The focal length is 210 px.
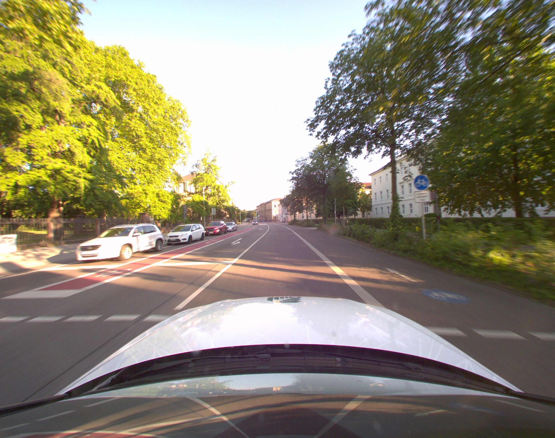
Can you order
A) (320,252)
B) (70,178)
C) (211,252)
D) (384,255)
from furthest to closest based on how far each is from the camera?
(70,178)
(211,252)
(320,252)
(384,255)

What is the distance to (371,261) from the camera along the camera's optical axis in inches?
292

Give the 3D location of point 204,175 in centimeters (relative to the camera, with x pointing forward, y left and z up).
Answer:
(5315, 1978, 1060)

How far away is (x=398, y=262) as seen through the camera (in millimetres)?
7232

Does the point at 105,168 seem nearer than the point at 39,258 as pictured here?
No

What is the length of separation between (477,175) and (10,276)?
22792mm

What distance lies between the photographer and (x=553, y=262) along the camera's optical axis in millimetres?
4372

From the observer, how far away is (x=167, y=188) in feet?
191

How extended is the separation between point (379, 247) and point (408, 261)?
9.63 feet

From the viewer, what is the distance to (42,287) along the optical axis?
18.3 feet

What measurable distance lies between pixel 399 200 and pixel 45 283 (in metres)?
14.0

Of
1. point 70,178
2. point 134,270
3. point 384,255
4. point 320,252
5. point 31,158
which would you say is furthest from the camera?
point 31,158

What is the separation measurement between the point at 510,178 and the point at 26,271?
87.3 ft

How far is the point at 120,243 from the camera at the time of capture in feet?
30.3

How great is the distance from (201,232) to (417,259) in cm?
1589

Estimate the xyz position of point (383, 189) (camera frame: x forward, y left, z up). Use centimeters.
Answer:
(5270, -2582, 715)

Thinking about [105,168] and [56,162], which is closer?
[56,162]

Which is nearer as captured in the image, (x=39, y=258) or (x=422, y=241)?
(x=422, y=241)

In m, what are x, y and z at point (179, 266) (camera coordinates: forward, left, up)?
(7.23, 3.53, -1.68)

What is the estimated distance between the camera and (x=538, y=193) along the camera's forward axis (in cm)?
1121

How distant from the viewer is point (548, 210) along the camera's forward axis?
20195mm

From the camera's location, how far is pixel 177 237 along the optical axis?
14642mm

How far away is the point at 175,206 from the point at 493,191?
33819 mm
